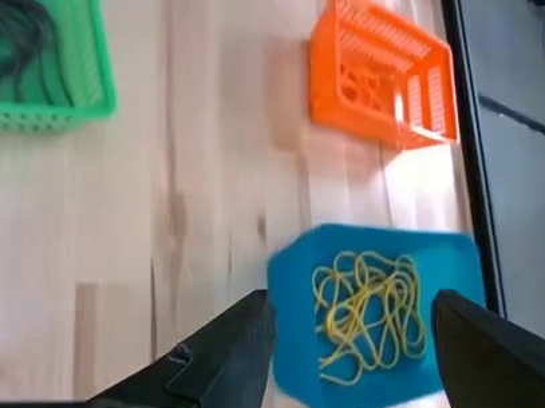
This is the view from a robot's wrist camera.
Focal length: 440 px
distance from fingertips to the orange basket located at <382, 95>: 15.2 in.
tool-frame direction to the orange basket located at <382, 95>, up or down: Up.
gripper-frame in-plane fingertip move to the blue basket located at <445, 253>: Right 4.1 in / down 4.0 in.
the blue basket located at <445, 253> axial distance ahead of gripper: 10.9 in.
